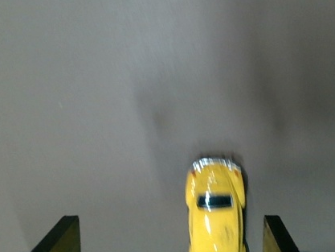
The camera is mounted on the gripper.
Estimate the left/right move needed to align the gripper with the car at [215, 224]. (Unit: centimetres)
right: 2.7
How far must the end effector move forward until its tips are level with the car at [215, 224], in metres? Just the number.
0.055
